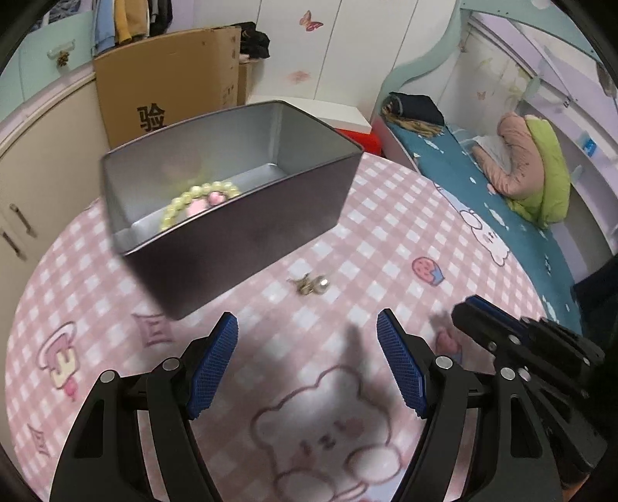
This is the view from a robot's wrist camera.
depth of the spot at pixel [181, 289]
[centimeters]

10.7 centimetres.

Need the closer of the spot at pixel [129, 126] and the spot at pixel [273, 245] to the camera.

The spot at pixel [273, 245].

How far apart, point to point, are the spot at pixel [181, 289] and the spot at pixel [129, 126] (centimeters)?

83.0 centimetres.

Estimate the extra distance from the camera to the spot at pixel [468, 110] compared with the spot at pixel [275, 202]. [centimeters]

105.2 centimetres.

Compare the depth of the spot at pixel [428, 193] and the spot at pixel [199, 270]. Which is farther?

The spot at pixel [428, 193].

